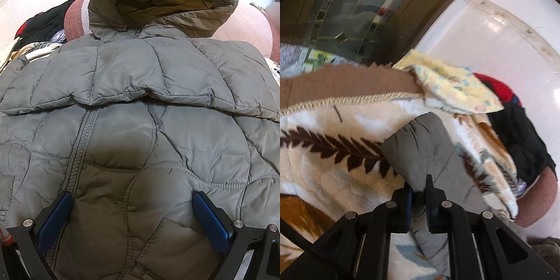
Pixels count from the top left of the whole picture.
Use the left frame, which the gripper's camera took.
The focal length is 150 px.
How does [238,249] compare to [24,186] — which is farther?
[24,186]

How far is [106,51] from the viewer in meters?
0.17

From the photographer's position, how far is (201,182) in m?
0.09

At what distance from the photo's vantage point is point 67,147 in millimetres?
118

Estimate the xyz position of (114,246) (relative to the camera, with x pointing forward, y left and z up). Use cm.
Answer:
(7.3, 1.5, -6.7)

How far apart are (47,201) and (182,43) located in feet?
0.81

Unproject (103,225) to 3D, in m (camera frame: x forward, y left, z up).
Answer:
(0.081, 0.023, -0.056)

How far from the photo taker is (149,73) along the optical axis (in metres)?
0.12

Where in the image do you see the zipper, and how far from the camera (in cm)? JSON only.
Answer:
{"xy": [80, 152], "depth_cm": 11.5}

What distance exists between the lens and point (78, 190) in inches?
3.81

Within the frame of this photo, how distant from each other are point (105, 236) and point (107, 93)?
118 millimetres

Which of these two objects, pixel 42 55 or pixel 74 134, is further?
pixel 42 55

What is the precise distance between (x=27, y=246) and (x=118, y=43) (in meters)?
0.24

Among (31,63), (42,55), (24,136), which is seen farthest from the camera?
(42,55)

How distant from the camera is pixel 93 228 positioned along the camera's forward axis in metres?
0.08

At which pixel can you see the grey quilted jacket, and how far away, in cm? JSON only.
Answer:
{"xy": [134, 128], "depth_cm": 12.3}

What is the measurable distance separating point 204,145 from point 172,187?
43mm

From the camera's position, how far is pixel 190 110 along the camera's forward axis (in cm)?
12.8

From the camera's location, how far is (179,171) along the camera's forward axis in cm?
9.9
